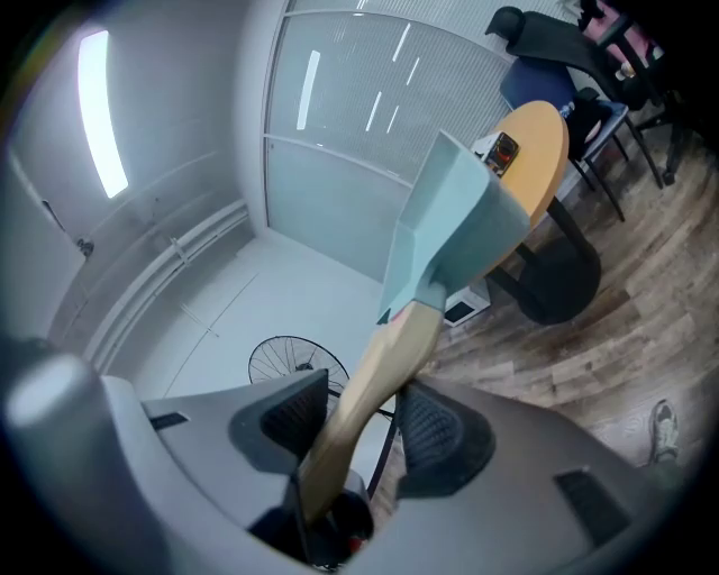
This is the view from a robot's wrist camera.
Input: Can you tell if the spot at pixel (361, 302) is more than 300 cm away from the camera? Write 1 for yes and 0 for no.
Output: 0
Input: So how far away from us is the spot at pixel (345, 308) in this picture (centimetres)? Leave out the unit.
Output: 176
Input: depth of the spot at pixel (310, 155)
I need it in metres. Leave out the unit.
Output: 1.18
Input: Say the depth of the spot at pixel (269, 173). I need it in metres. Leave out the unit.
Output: 1.40
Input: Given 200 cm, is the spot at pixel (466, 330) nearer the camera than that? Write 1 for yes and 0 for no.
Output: 1
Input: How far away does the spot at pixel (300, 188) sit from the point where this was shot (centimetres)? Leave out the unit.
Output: 143
